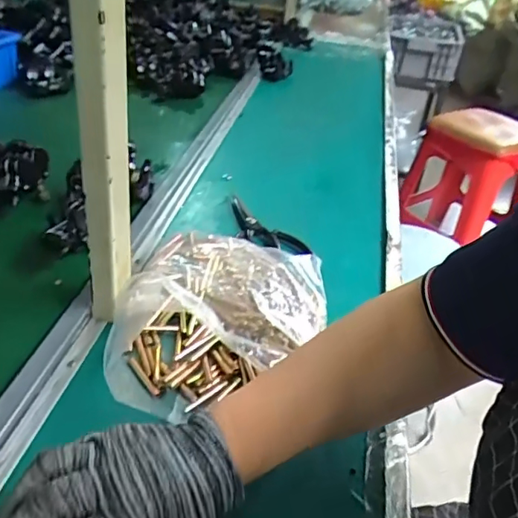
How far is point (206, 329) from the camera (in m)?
0.477
